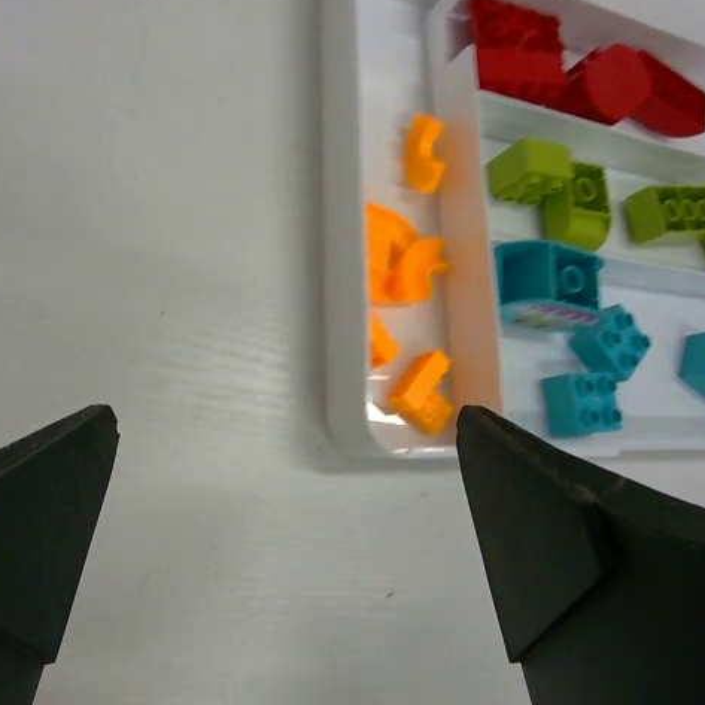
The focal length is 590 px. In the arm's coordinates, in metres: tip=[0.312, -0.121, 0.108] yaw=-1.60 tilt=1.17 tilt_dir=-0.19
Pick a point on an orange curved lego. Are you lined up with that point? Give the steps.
Orange curved lego: pixel (424, 169)
Spot straight below the gripper: (210, 452)
Offset right in the image ≈ 0.100 m
Offset up in the image ≈ 0.144 m
Image right, in the arm's axes = (cos(yaw), sin(yaw)) = (cos(-1.60), sin(-1.60)) = (-0.029, -1.000)
Image up, in the arm's axes = (-sin(yaw), cos(yaw)) = (1.000, -0.029)
Move = offset right * image right + offset up * image up = 0.100 * (-0.029, -1.000) + 0.144 * (1.000, -0.029) = (0.141, -0.104) m
Target = tip + move = (0.312, -0.121) + (0.141, -0.104) = (0.453, -0.225) m
Length of the move = sqrt(0.141^2 + (-0.104)^2) = 0.175 m
Lined up (within 0.02 m)? 0.175 >= 0.02, so no
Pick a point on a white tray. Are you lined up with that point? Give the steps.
White tray: pixel (413, 64)
Spot straight below the gripper: (210, 452)
Offset right in the image ≈ 0.104 m
Offset up in the image ≈ 0.218 m
Image right, in the arm's axes = (cos(yaw), sin(yaw)) = (cos(-1.60), sin(-1.60)) = (-0.029, -1.000)
Image up, in the arm's axes = (-sin(yaw), cos(yaw)) = (1.000, -0.029)
Move = offset right * image right + offset up * image up = 0.104 * (-0.029, -1.000) + 0.218 * (1.000, -0.029) = (0.215, -0.110) m
Target = tip + move = (0.312, -0.121) + (0.215, -0.110) = (0.527, -0.231) m
Length of the move = sqrt(0.215^2 + (-0.110)^2) = 0.242 m
Lined up (within 0.02 m)? 0.242 >= 0.02, so no
